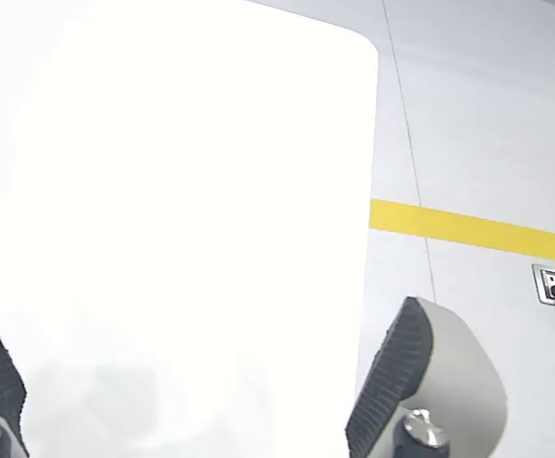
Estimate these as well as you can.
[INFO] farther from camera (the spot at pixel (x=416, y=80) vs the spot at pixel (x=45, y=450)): The spot at pixel (x=416, y=80)
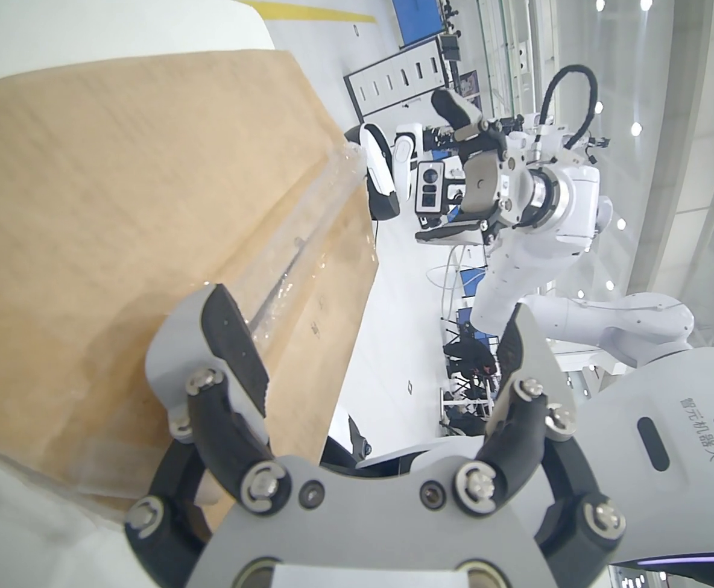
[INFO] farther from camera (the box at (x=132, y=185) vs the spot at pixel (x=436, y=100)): The spot at pixel (x=436, y=100)
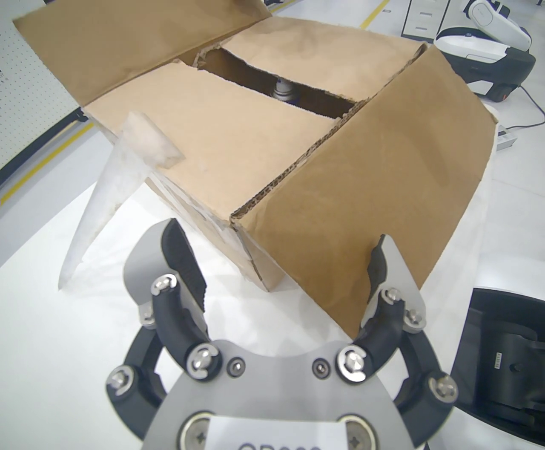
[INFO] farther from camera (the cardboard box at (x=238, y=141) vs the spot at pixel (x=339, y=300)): The cardboard box at (x=238, y=141)
